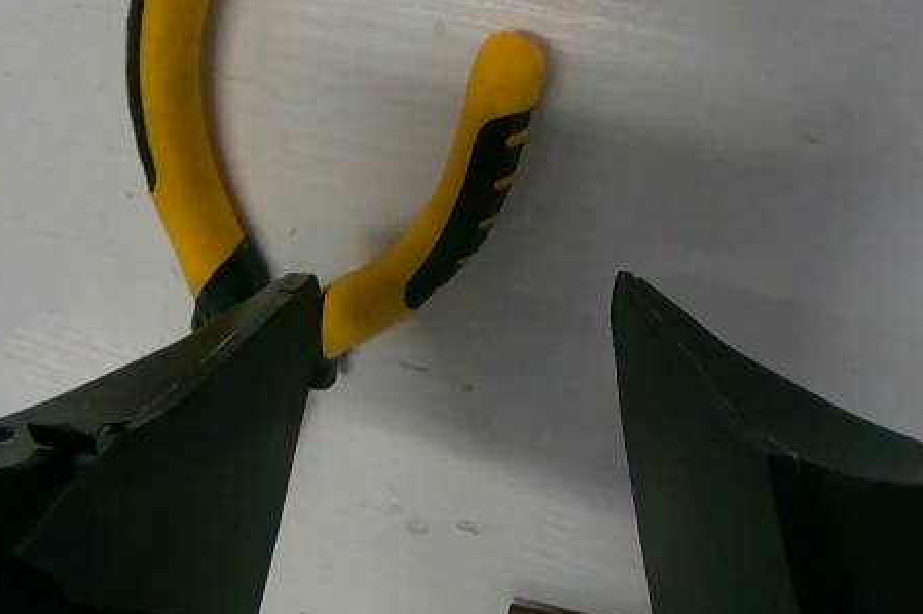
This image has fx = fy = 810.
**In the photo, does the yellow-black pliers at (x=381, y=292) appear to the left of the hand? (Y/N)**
Y

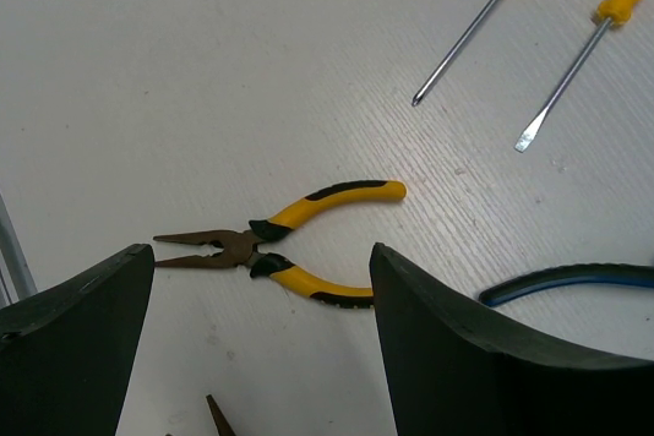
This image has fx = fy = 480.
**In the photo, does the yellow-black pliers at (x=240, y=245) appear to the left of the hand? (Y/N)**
Y

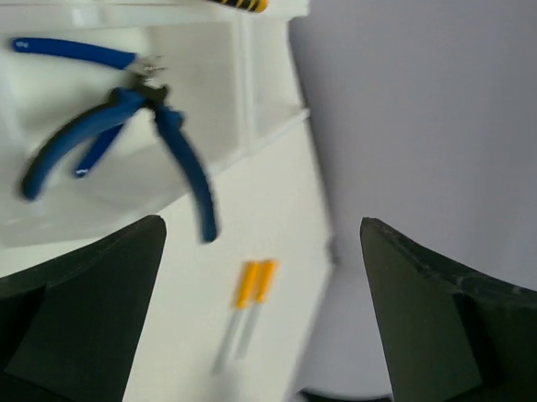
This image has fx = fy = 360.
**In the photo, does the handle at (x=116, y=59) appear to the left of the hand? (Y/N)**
Y

